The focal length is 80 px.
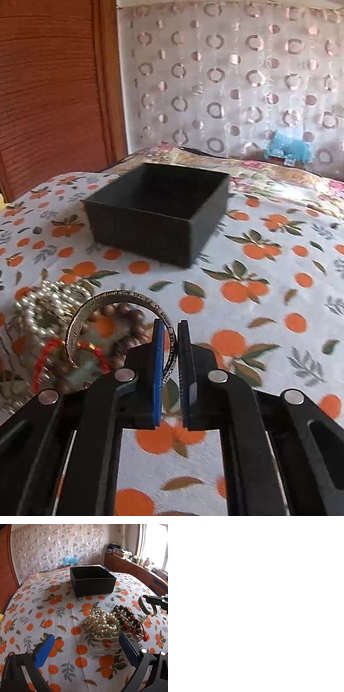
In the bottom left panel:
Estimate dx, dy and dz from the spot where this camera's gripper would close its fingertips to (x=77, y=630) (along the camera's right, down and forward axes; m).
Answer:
(-0.018, 0.004, 0.031)

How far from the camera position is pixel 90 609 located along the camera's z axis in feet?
0.661

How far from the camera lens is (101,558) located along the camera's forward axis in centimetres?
189.3

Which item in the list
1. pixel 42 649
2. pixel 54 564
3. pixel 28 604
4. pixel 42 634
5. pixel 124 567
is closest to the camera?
pixel 42 649

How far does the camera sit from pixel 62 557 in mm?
1659

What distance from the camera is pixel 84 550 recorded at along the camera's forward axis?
1.648 m

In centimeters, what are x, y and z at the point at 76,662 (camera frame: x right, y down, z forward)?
(-1.4, 9.3, 11.3)

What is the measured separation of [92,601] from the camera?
0.224 metres

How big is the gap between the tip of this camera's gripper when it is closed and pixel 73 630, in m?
0.040

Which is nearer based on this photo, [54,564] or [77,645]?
[77,645]

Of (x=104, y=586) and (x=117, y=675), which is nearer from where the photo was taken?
(x=117, y=675)

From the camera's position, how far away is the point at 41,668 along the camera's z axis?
0.317ft

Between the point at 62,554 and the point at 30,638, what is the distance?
6.774 feet

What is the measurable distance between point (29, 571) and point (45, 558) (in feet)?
1.750

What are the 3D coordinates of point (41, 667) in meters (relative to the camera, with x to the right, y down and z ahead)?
(-0.078, 0.107, 0.098)

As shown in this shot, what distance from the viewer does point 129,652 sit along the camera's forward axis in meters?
0.070

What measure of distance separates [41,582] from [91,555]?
6.478ft

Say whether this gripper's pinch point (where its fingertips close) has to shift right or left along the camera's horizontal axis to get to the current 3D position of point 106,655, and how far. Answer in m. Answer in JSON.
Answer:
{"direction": "right", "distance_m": 0.035}

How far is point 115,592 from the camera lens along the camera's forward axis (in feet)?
0.860

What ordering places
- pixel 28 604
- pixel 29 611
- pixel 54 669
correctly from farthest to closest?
pixel 28 604, pixel 29 611, pixel 54 669

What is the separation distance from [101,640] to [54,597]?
0.613ft

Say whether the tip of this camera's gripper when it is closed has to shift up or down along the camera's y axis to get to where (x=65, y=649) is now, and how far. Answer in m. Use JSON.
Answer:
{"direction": "down", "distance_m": 0.034}

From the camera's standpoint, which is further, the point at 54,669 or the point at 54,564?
the point at 54,564

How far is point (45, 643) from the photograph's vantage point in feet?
0.275

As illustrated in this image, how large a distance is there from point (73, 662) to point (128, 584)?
1.232ft

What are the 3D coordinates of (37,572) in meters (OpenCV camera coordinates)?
(-0.823, -0.630, 1.134)

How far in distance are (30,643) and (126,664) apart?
0.648 ft
